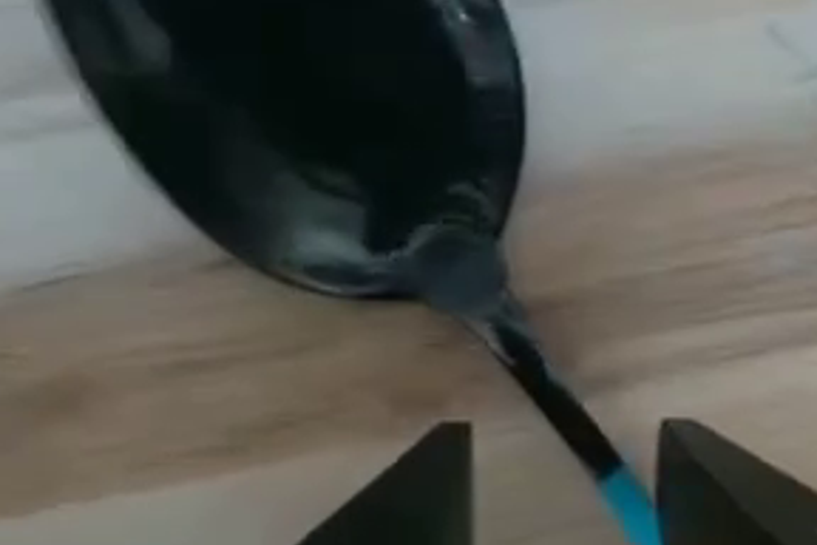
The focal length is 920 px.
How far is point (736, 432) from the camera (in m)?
0.123
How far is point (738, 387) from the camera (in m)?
0.122
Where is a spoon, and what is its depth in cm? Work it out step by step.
Position in the image: (290, 38)
Endpoints: (231, 251), (516, 61)
Span in pixels = √((516 − 231)² + (251 − 61)²) = 343 px
Physical span ≈ 3.9 cm
Distance = focal length × physical span / span in pixels = 920 × 3.9 / 343 = 10.5 cm
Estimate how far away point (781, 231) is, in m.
0.120
